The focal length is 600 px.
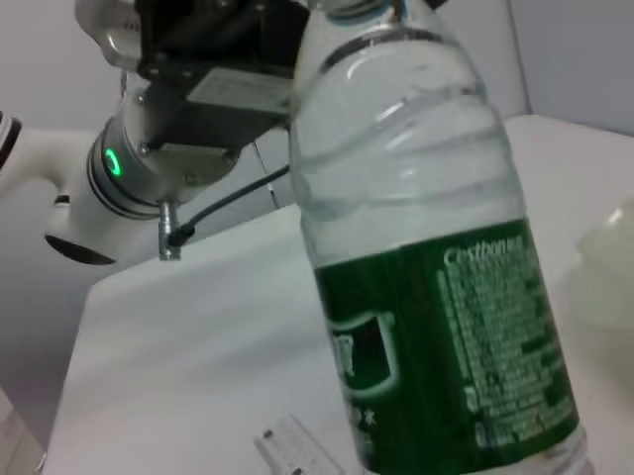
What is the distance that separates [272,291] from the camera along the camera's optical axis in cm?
56.0

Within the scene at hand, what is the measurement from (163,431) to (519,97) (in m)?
0.62

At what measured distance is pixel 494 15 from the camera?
757 mm

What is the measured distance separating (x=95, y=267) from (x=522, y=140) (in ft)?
1.77

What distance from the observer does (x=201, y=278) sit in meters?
0.64

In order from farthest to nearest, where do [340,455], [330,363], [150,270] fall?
1. [150,270]
2. [330,363]
3. [340,455]

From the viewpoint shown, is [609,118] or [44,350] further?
[44,350]

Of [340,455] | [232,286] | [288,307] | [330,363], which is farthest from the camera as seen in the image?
[232,286]

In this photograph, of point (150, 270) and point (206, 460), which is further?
point (150, 270)

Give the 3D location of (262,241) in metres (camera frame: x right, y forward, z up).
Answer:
(-0.070, 0.681, -0.003)

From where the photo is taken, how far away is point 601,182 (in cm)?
55.4

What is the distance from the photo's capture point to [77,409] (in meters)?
0.48

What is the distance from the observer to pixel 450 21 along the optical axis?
74.9 cm

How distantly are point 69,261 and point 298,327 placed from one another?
1.258 feet

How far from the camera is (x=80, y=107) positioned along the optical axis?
69.1 cm

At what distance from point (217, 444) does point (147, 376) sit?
5.09 inches

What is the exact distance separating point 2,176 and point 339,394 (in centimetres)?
25.2

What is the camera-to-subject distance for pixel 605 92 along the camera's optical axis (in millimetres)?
643

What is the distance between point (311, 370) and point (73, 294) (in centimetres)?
44.4

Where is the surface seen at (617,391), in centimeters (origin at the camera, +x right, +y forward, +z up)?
(15.8, 32.6, -8.2)

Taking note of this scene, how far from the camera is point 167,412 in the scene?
43.6cm

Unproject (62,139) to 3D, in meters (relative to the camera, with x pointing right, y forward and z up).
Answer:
(-0.169, 0.392, 0.065)

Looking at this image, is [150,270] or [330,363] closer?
[330,363]
